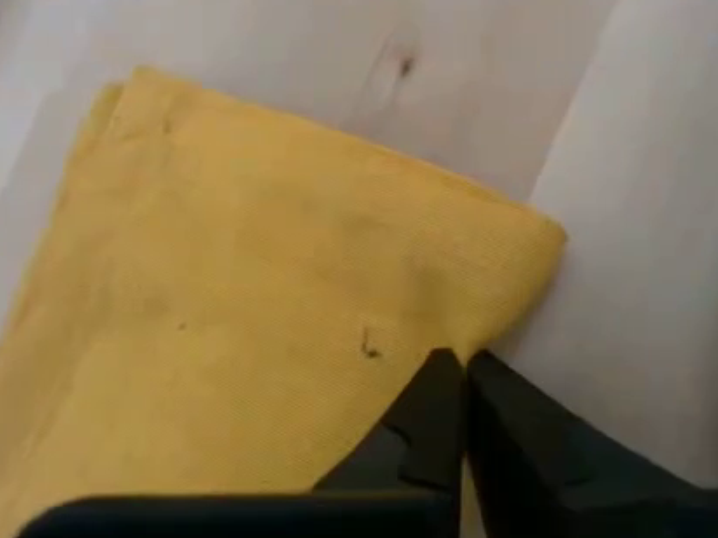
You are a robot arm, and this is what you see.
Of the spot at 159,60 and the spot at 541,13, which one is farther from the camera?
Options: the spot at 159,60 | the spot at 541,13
the spot at 159,60
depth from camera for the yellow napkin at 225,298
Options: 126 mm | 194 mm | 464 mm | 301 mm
126 mm
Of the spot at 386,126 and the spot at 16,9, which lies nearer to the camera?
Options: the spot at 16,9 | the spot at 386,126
the spot at 386,126
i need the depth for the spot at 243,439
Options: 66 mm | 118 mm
118 mm
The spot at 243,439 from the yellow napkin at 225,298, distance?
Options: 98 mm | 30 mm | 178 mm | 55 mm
30 mm
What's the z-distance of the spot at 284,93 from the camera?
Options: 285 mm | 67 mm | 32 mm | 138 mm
138 mm
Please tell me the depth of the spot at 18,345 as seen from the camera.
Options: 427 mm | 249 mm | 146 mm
146 mm
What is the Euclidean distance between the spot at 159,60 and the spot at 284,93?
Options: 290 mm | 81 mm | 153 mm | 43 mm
43 mm
